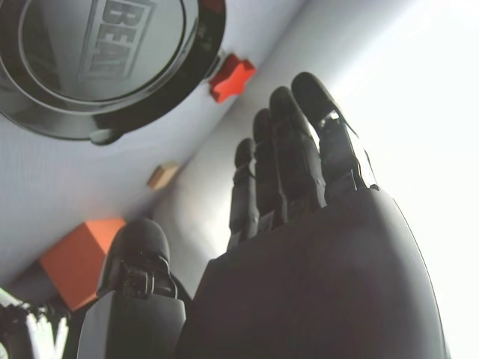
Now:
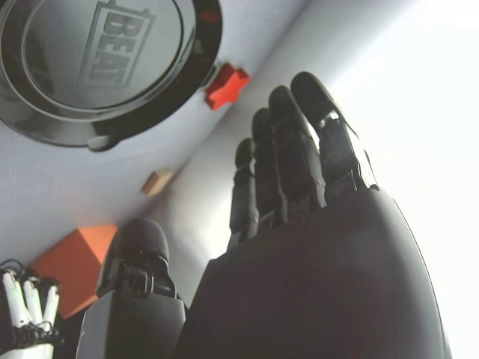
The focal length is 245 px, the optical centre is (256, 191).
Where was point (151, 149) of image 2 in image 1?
[155, 143]
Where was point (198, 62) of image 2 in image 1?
[202, 52]
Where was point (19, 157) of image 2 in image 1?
[21, 150]
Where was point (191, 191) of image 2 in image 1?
[197, 186]
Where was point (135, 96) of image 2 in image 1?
[137, 88]
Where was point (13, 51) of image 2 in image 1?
[9, 40]
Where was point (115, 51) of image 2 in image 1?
[115, 41]
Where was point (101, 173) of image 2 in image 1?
[105, 167]
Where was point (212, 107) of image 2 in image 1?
[217, 99]
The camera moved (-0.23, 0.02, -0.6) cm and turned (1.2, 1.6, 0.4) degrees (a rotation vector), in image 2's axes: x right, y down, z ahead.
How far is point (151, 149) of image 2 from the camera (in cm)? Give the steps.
In image 1: (155, 143)
Lens distortion: small
Without the rotation = (155, 143) rotated by (-1.2, -1.6, -0.4) degrees = (147, 148)
Shift in x = 147 − 151 = -4 px, too small to triangulate
Estimated depth ≈ 32.5 cm
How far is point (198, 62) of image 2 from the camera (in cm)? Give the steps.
In image 1: (202, 52)
Lens distortion: small
Without the rotation = (202, 52) rotated by (-1.2, -1.6, -0.4) degrees = (194, 58)
Shift in x = 194 − 198 = -4 px, too small to triangulate
Estimated depth ≈ 21.8 cm
